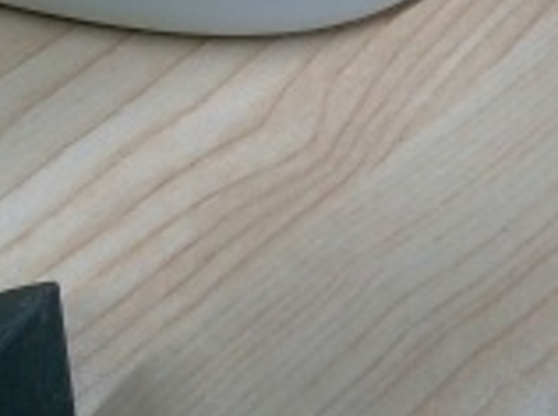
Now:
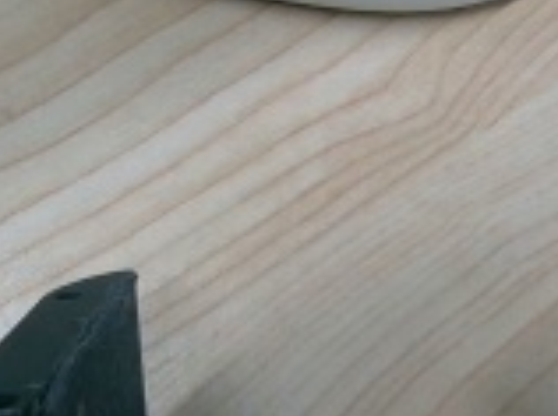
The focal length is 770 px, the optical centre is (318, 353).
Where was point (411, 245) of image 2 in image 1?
[292, 312]
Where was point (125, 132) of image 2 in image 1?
out of view
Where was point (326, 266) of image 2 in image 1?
[197, 345]
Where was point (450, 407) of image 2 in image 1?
out of view
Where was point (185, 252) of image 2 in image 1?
hidden
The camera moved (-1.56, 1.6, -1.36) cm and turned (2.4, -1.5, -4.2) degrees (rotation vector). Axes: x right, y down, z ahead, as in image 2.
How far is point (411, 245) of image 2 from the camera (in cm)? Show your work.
In image 1: (292, 312)
Lens distortion: small
Corrected for the turn = (292, 312) rotated by (-2.4, 1.5, 4.2) degrees = (314, 343)
Parallax in y = 343 − 245 = 98 px
Pixels from centre = 343 − 353 = -10 px
Depth = (focal length × move down − pixels from centre × move ahead) ÷ parallax = (770 × 1.6 − (-10) × (-1.36)) ÷ 98 = (1232 − 13.6) ÷ 98 = 1218.4 ÷ 98 = 12.4 cm
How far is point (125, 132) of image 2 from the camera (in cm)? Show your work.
In image 1: out of view, so can't triangulate
Estimated depth ≈ 13.3 cm
